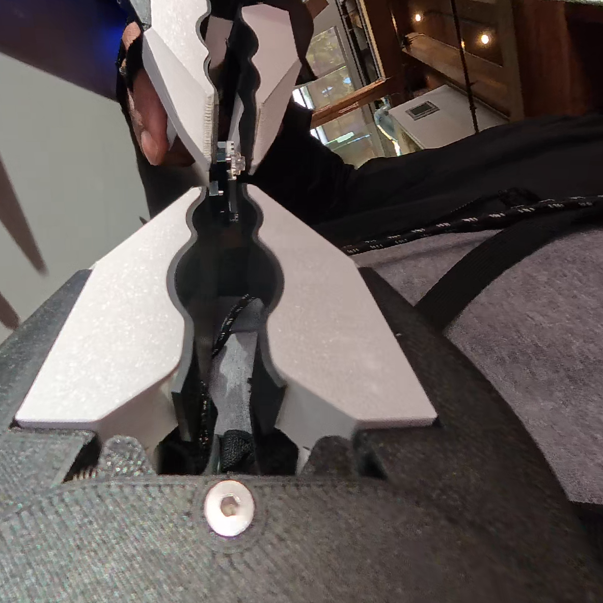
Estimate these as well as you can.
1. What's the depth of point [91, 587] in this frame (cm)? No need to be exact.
5
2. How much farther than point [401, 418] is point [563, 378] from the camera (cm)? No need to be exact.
11
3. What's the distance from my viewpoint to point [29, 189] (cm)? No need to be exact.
14
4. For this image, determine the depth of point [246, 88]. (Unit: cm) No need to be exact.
15
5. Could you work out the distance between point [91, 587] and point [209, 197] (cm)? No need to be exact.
10
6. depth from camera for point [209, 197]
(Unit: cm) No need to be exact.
13
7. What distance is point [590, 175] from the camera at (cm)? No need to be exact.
27
